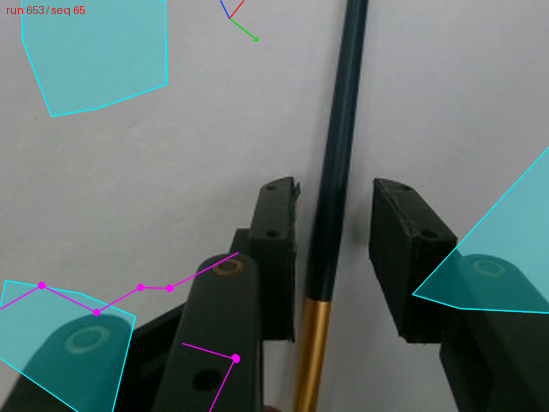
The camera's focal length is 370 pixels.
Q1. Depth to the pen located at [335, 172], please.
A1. 111 millimetres.

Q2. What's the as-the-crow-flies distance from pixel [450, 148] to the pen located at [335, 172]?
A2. 38 millimetres.

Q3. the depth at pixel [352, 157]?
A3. 114 millimetres.

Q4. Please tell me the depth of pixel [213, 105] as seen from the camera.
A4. 112 millimetres.

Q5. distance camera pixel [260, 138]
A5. 113 millimetres.

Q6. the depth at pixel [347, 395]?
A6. 124 millimetres.

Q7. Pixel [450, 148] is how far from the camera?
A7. 115 millimetres.

